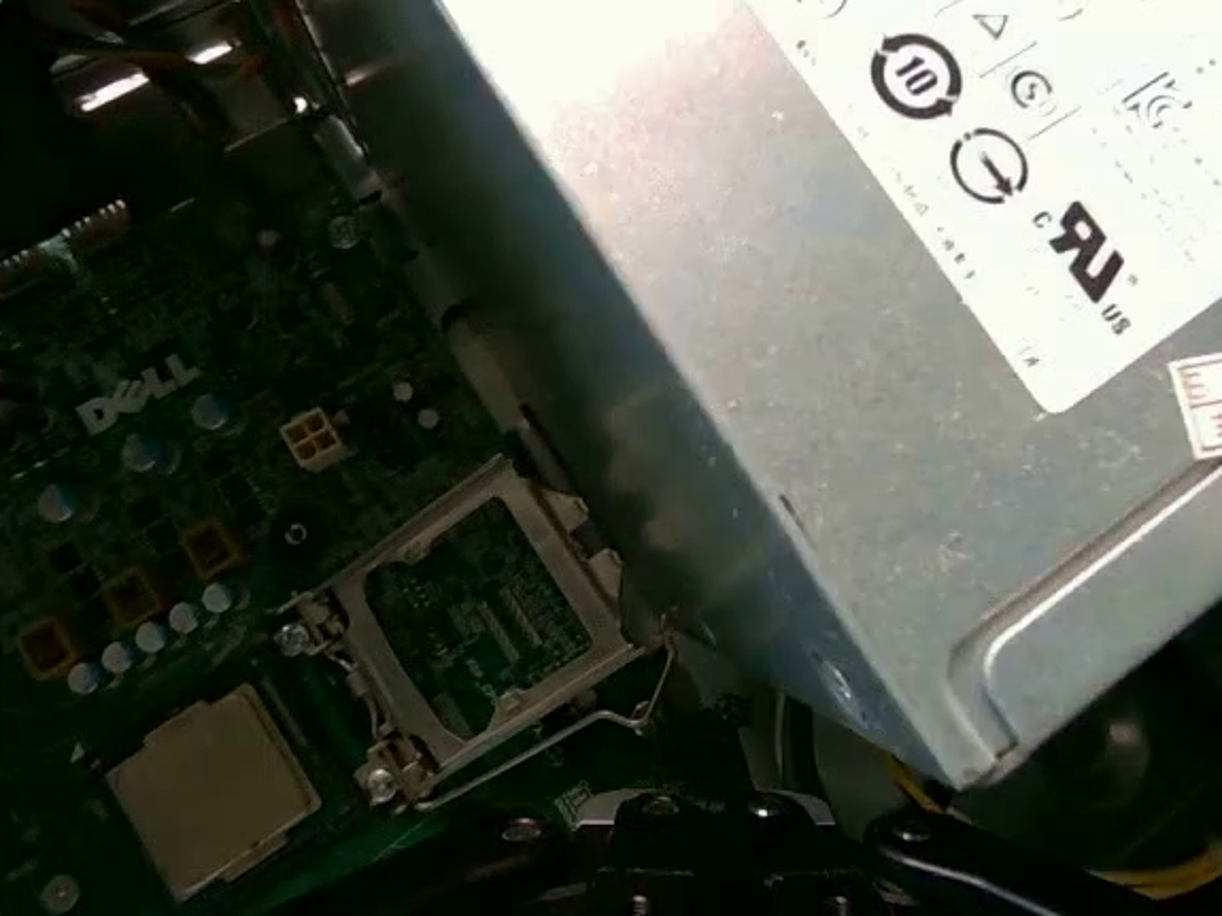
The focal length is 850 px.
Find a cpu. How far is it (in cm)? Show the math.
Position in the image: (213, 787)
Endpoints: (139, 836), (288, 746)
Size in pixels = sqrt((288 - 139)^2 + (836 - 746)^2) = 174 px
Physical size ≈ 3.3 cm
Depth = focal length * physical size / size in pixels = 850 * 3.3 / 174 = 16.1 cm
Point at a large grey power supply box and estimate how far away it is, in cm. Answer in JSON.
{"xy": [861, 258], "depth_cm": 5.7}
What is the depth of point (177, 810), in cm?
16.8
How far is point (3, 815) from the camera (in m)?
0.17
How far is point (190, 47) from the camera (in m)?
0.17
